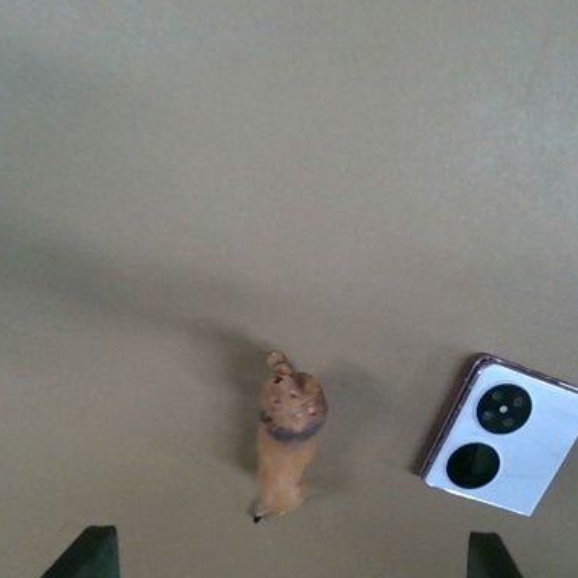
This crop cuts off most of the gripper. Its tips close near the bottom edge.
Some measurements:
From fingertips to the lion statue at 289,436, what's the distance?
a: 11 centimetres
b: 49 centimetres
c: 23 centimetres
a: 11 centimetres
